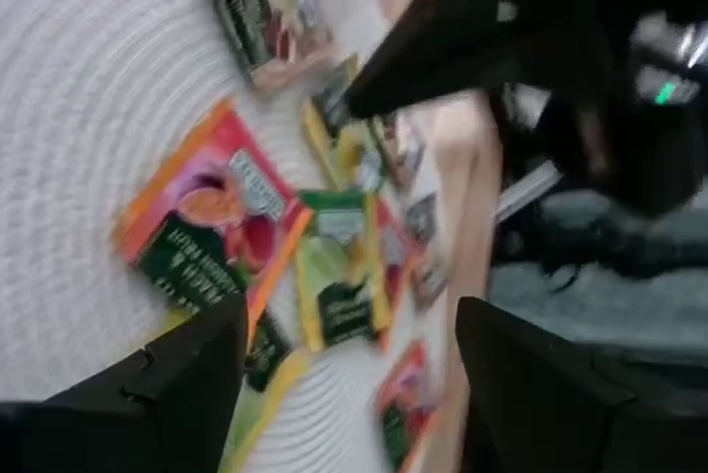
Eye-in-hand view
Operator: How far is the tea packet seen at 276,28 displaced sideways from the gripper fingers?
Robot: left 0.032 meters
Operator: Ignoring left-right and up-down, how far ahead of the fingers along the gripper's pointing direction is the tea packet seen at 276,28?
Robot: approx. 0.118 meters
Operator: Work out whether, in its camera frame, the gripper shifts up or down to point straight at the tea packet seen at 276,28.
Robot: up
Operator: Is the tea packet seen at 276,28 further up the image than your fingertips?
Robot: yes
